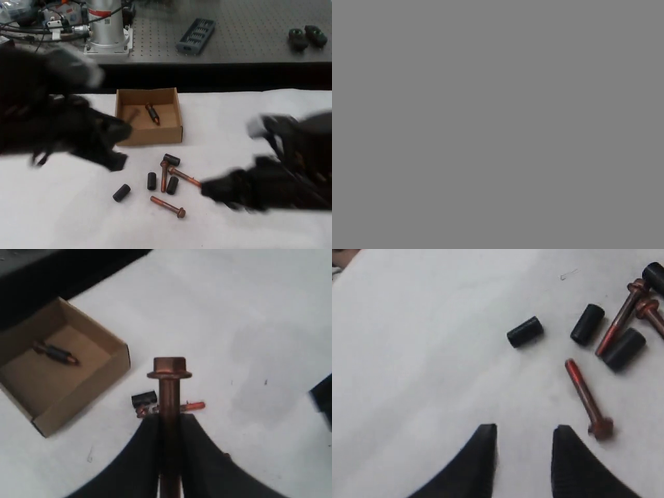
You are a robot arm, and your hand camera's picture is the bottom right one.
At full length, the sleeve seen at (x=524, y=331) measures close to 4 centimeters.
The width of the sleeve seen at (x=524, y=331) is 2 centimeters.
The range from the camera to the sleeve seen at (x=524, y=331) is 32 centimeters.
